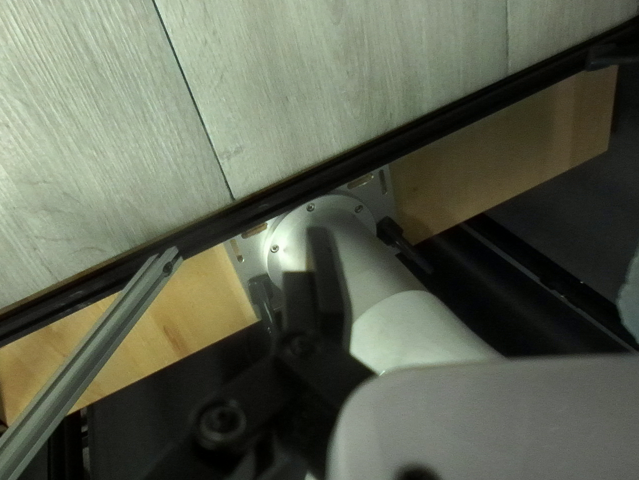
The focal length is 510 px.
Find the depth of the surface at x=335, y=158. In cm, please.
51.0 cm.
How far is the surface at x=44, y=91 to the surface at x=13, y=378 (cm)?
29.1 cm.
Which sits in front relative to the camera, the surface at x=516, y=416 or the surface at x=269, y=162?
The surface at x=516, y=416.
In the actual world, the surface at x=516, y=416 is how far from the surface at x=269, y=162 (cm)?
42.2 cm.
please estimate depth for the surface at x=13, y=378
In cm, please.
48.6 cm.
